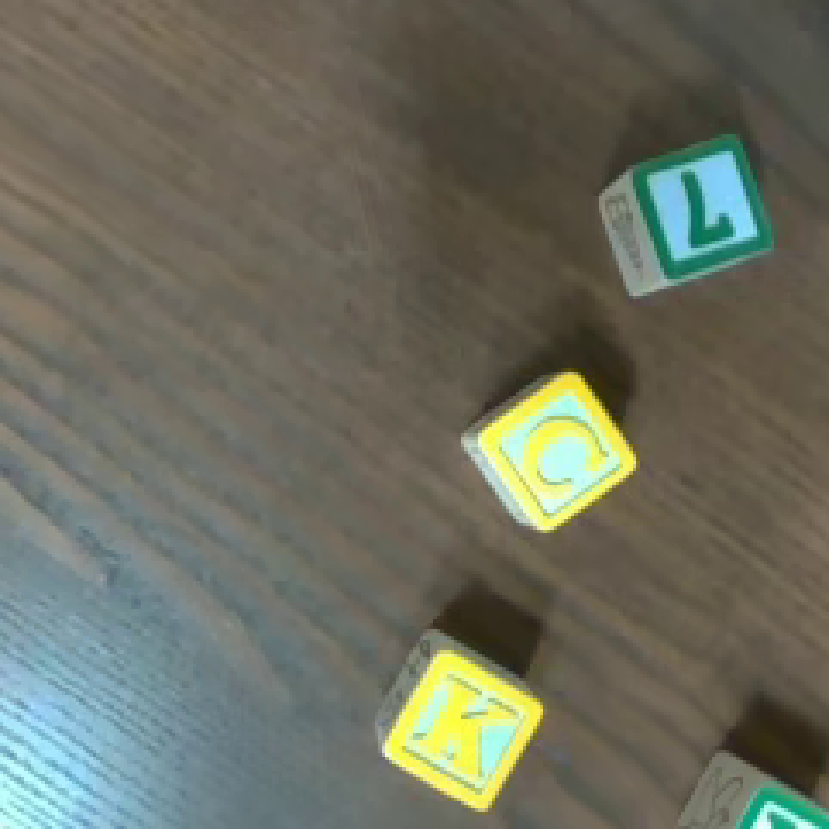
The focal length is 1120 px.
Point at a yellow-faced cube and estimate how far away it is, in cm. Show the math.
Position in the image: (545, 445)
Endpoints: (513, 397), (588, 504)
Size in the image = √((588 - 513)² + (504 - 397)²) = 131 px
Physical size ≈ 3.2 cm
Distance = focal length · physical size / size in the image = 1120 · 3.2 / 131 = 27.4 cm
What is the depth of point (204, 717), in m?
0.295
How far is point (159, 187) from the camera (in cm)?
29.6
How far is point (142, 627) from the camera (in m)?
0.294
